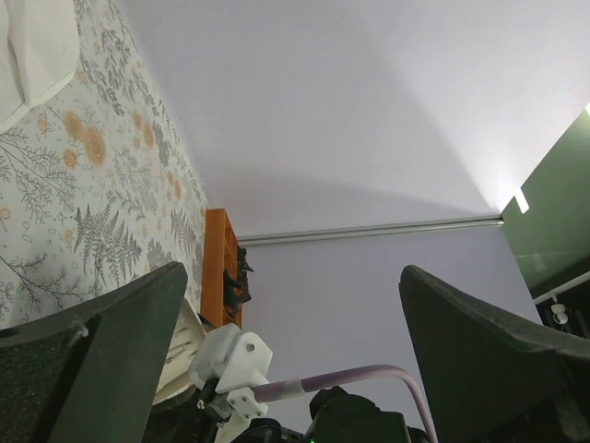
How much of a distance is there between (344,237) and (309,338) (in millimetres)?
358

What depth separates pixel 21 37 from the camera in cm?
28.6

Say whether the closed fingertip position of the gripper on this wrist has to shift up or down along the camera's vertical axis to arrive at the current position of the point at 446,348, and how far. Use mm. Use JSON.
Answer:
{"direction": "down", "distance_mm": 17}

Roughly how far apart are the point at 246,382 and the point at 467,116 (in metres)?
0.798

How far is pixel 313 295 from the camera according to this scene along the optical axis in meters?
1.144

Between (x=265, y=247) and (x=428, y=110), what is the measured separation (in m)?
0.684

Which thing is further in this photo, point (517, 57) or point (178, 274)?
point (517, 57)

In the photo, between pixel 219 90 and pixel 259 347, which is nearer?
pixel 259 347

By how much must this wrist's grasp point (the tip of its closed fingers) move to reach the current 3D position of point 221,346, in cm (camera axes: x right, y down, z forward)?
(-4.6, 6.0, 8.4)

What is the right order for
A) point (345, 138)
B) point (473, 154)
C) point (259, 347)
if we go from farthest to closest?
point (473, 154)
point (345, 138)
point (259, 347)

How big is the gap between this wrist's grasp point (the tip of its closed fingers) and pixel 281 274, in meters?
1.042

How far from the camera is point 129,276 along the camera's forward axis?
0.472 metres

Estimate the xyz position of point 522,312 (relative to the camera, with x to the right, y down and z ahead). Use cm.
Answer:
(68.4, 26.1, 107.9)

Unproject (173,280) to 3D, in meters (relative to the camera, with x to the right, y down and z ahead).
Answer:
(-0.048, 0.021, 0.138)

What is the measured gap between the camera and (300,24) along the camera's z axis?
57.8cm

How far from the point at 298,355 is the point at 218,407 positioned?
890mm

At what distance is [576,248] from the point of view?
7.561 feet

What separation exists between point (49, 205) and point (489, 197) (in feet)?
3.741

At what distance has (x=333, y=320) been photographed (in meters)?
1.104

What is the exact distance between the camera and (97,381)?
0.282 ft

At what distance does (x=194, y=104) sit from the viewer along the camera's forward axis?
70.6cm

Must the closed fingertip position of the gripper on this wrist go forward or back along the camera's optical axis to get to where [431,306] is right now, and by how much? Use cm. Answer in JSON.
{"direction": "back", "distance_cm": 3.3}

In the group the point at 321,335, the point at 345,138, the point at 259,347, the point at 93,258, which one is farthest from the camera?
the point at 321,335

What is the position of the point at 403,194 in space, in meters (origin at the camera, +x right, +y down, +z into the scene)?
(0.316, -0.096, 1.069)

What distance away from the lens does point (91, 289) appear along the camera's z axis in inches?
15.09

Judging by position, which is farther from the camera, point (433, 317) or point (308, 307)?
point (308, 307)

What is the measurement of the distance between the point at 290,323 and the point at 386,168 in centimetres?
54.2
